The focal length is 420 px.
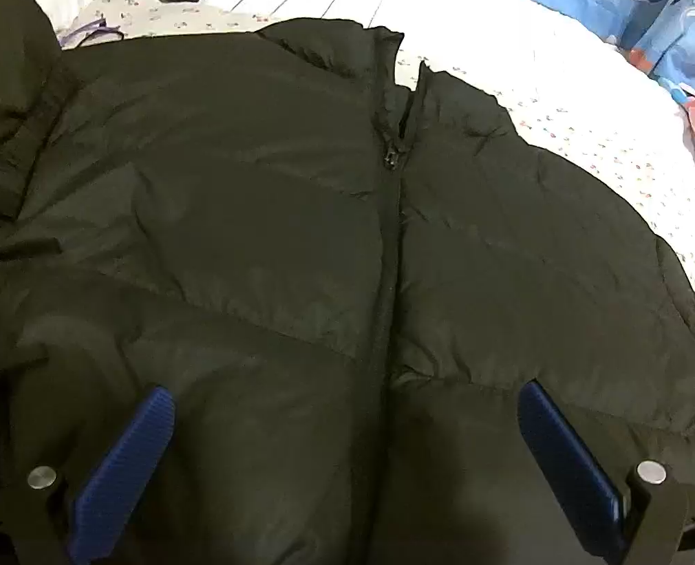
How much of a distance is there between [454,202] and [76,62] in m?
0.275

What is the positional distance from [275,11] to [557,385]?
1.631 ft

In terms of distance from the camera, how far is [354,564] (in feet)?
0.387

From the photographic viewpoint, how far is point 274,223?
19.2 centimetres

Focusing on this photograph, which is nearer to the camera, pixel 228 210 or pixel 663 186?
pixel 228 210

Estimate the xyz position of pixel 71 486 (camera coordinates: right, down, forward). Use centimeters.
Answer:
(-5.1, 3.8, 5.9)

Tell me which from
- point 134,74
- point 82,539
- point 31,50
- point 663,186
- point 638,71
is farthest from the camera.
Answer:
point 638,71

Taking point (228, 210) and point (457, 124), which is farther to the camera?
point (457, 124)

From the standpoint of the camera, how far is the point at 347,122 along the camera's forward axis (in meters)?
0.255

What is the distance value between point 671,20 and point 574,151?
0.654 meters

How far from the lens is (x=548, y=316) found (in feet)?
0.673

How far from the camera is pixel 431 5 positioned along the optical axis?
1.742ft

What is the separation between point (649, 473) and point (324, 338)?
0.128m

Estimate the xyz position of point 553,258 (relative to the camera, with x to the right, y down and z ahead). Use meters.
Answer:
(0.126, -0.014, 0.236)

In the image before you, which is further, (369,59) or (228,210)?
(369,59)

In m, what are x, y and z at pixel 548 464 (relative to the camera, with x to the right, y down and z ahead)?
(0.049, 0.046, 0.089)

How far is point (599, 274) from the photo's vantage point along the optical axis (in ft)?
0.788

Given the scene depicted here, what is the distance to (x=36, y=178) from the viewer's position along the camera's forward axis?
167 mm

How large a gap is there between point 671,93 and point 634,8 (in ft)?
0.886

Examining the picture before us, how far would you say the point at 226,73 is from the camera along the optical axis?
24.7 cm

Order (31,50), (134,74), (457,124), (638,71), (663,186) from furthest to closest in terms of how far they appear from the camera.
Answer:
(638,71)
(663,186)
(457,124)
(134,74)
(31,50)

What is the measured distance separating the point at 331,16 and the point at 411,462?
0.510 metres

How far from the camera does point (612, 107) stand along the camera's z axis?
21.89 inches
